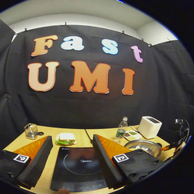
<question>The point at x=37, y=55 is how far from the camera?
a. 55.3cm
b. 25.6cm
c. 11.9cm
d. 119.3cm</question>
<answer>a</answer>
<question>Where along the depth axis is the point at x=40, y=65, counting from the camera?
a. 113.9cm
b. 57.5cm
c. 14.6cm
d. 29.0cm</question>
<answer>b</answer>
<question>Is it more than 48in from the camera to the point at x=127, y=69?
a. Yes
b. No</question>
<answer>b</answer>
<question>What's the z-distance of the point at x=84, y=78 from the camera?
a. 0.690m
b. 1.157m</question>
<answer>a</answer>
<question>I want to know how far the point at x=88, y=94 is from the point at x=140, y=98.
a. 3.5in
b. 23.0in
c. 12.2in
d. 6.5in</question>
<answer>b</answer>
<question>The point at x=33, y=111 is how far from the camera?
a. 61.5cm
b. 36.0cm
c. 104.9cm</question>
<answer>a</answer>
